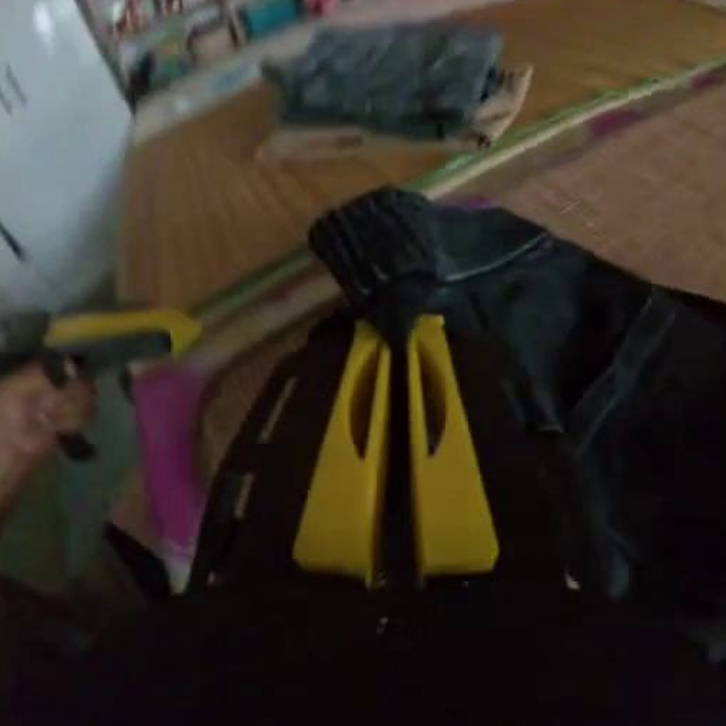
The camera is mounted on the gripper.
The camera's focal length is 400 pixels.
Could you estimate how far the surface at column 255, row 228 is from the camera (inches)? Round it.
approximately 24 inches
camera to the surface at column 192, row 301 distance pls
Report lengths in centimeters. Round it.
approximately 55 centimeters
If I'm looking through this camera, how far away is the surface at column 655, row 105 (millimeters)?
approximately 536 millimeters
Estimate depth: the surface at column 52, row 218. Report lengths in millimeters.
approximately 1806 millimeters
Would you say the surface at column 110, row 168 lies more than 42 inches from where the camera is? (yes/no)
yes
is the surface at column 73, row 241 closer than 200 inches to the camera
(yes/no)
yes
